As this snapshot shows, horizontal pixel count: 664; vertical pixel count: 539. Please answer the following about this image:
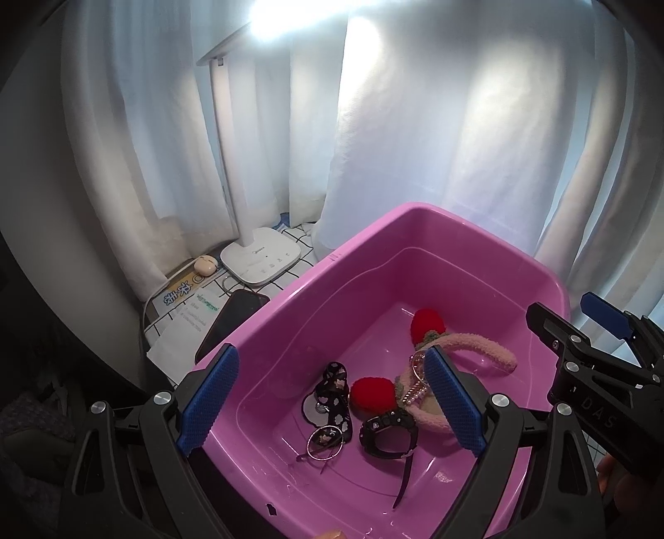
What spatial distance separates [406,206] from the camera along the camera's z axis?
0.307 meters

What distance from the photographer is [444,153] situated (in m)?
0.300

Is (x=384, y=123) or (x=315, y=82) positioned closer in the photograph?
(x=384, y=123)

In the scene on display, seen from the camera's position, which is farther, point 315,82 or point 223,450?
point 315,82

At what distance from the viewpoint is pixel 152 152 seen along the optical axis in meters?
0.323

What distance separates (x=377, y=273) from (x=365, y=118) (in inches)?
7.62

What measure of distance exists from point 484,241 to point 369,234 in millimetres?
152

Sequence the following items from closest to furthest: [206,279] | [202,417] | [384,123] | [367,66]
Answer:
[202,417] → [367,66] → [384,123] → [206,279]

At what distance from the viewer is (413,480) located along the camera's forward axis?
23.2 centimetres

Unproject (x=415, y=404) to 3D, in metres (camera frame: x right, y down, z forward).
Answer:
(0.102, 0.156, 0.272)

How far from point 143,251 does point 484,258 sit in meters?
0.555

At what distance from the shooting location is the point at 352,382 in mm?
329

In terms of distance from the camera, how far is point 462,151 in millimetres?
260

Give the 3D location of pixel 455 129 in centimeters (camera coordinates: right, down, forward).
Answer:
(16.3, -19.5, 26.5)

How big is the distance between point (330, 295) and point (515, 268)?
0.233 meters

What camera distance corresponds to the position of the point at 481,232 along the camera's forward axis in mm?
276

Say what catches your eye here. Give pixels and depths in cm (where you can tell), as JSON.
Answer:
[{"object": "dark phone", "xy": [233, 319], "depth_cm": 39.9}, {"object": "pink plastic tub", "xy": [415, 232], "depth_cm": 33.0}, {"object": "white desk lamp", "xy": [262, 257], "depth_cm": 48.7}, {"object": "black wristwatch", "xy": [386, 431]}, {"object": "pearl necklace", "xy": [415, 394]}, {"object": "black patterned strap", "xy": [336, 394], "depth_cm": 29.8}]

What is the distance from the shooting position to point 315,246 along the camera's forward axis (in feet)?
1.474
